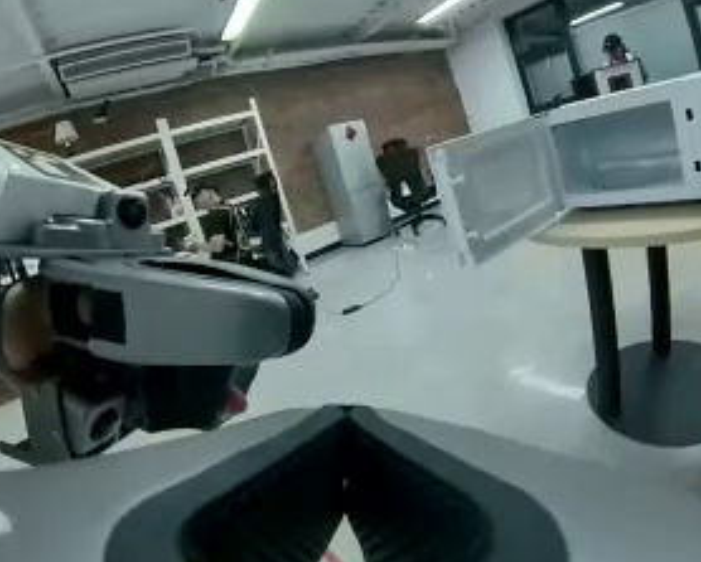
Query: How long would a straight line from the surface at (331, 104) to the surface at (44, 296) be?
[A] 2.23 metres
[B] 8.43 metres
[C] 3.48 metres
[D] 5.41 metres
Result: D
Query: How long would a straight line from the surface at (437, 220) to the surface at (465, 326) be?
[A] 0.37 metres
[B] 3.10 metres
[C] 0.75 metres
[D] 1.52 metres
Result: B
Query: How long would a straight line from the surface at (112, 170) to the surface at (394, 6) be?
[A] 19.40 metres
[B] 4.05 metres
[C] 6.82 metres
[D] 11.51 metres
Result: B
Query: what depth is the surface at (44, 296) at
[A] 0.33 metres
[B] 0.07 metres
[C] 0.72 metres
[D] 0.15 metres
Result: D
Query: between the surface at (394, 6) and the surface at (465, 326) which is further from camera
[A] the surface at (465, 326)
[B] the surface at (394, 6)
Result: B
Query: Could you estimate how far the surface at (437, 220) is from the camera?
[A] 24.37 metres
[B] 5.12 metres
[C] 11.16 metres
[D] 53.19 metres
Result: B
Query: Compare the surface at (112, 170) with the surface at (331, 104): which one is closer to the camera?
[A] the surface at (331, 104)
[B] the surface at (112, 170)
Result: B
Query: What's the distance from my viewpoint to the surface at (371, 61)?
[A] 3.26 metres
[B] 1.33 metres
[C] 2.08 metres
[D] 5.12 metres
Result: D
